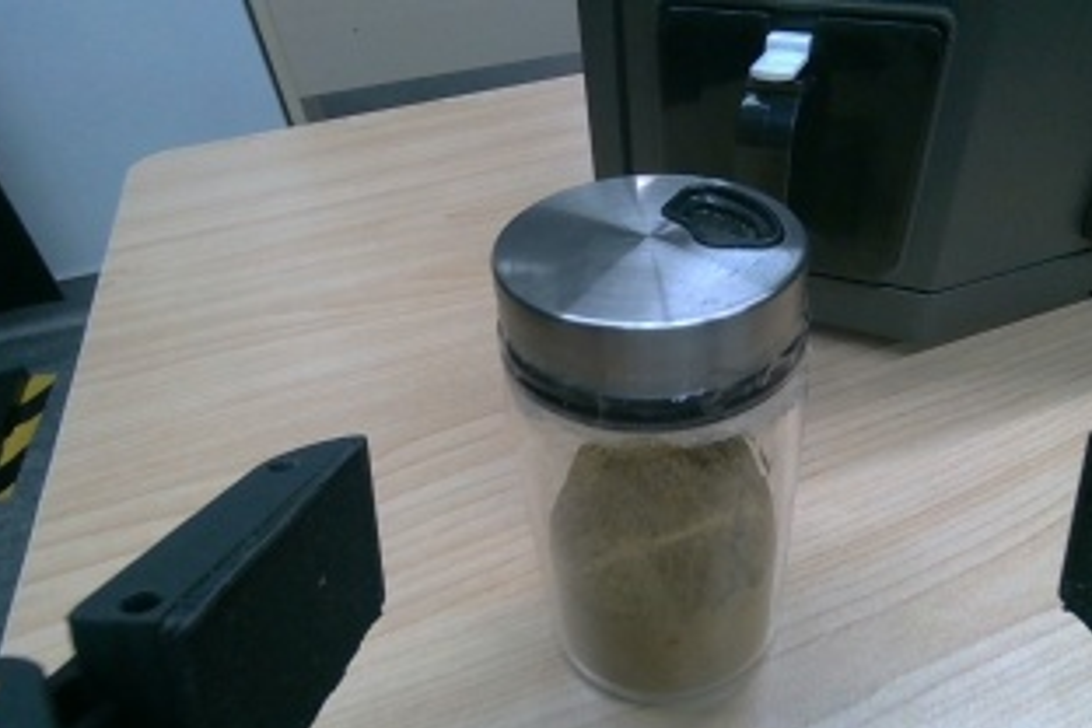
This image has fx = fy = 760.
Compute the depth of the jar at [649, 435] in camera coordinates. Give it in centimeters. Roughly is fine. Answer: roughly 11 cm
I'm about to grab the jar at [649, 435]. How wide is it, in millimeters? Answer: roughly 42 mm
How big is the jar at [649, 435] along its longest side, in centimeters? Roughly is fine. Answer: roughly 10 cm
